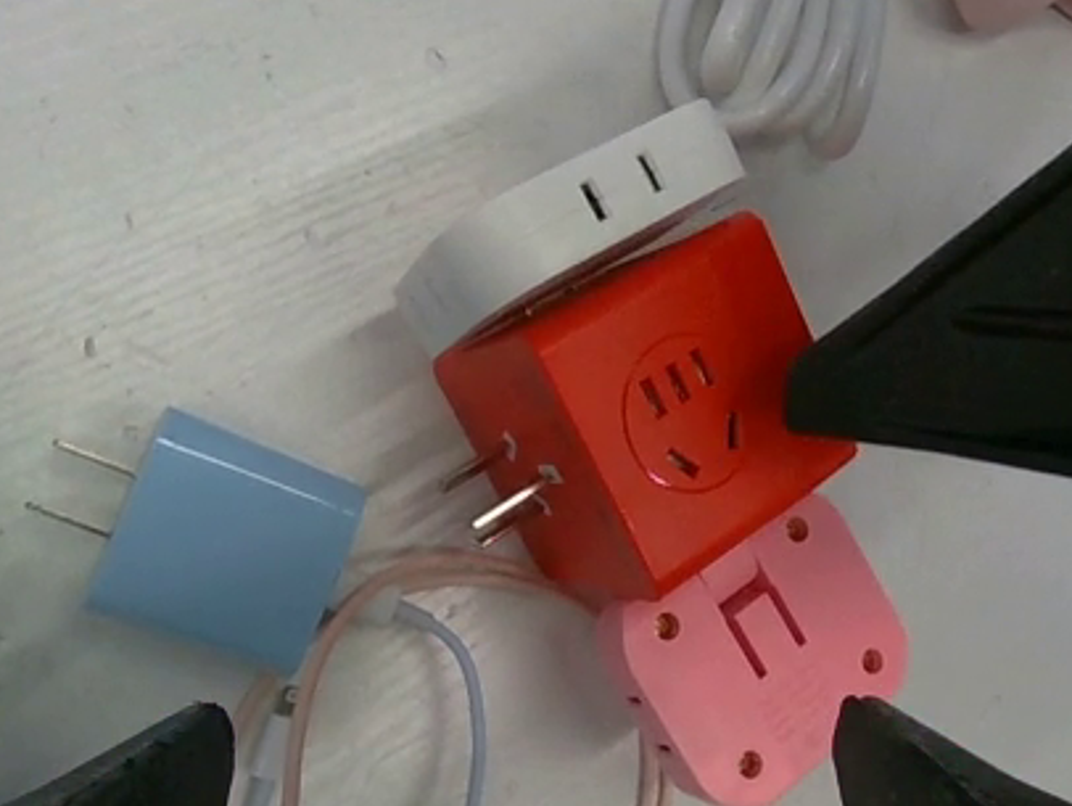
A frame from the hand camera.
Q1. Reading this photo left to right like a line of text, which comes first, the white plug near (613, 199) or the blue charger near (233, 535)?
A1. The blue charger

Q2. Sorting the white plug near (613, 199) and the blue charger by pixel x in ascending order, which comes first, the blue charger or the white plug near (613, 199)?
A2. The blue charger

